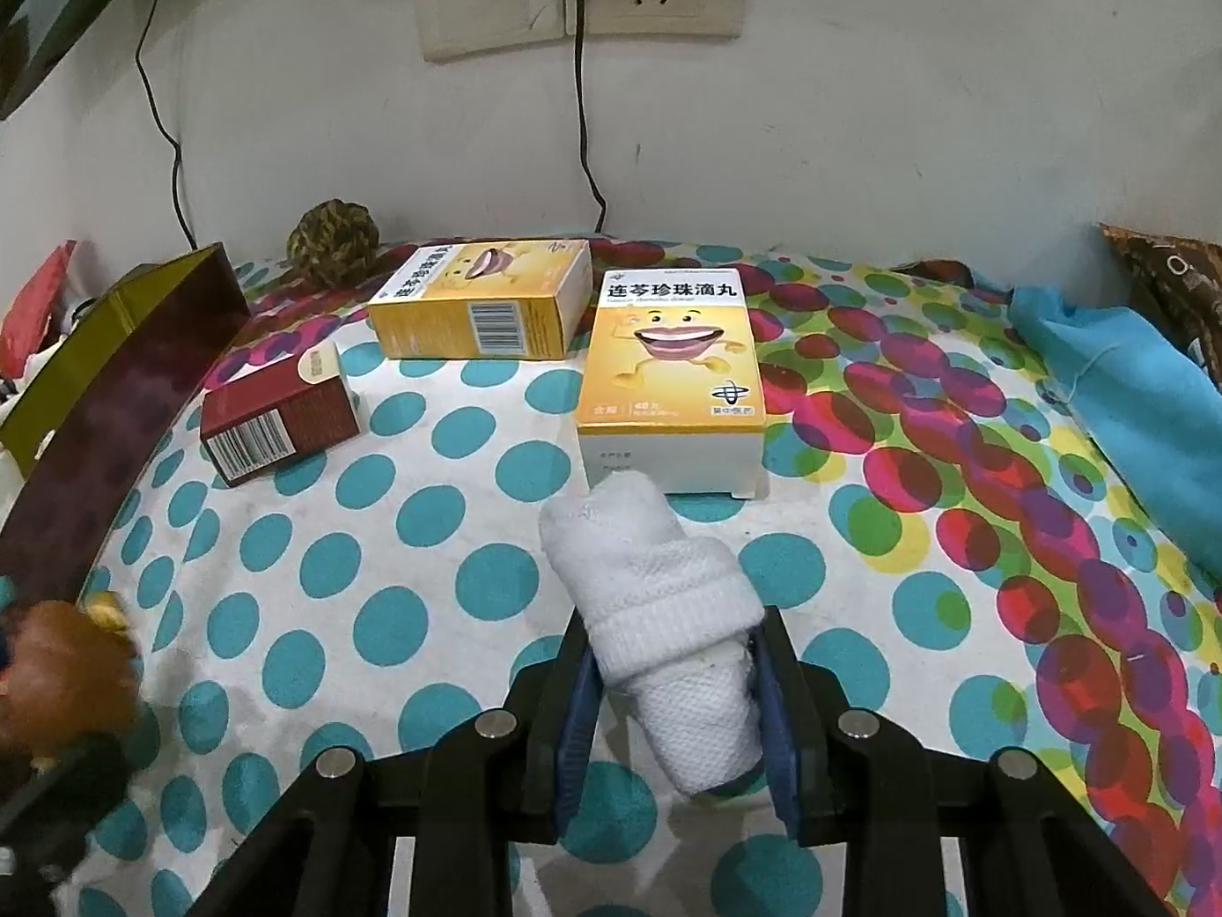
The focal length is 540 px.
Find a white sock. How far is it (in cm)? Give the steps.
Location: (666, 602)
Edges: (596, 660), (752, 588)
Size in the image = sqrt((752 - 596)^2 + (660 - 588)^2) = 172 px
Physical size: about 3.2 cm
Distance from the camera = focal length * physical size / size in the image = 540 * 3.2 / 172 = 10.0 cm
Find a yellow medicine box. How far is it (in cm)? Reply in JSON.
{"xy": [504, 297], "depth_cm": 18.3}
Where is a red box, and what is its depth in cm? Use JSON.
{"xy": [293, 408], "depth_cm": 15.4}
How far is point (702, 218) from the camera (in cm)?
26.6
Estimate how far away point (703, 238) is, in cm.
27.5
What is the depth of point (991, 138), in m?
0.20
